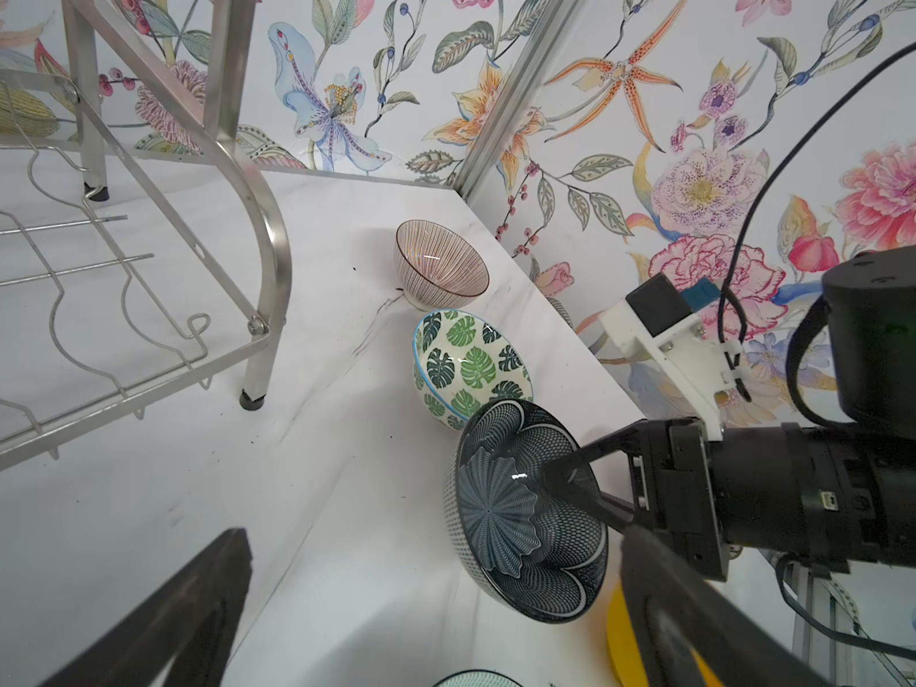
(1) Which way along the left-right axis of the frame is the leaf-patterned white bowl at (469, 368) from the hand?
(A) right
(B) left
Solution: (A) right
(2) In this photo, is the dark navy floral bowl at (530, 547) on the right or the left side of the gripper?
(A) left
(B) right
Solution: (B) right
(3) If the dark navy floral bowl at (530, 547) were pushed to the leaf-patterned white bowl at (469, 368), would it move closer to the viewer or farther from the viewer?
(A) farther
(B) closer
Solution: (A) farther
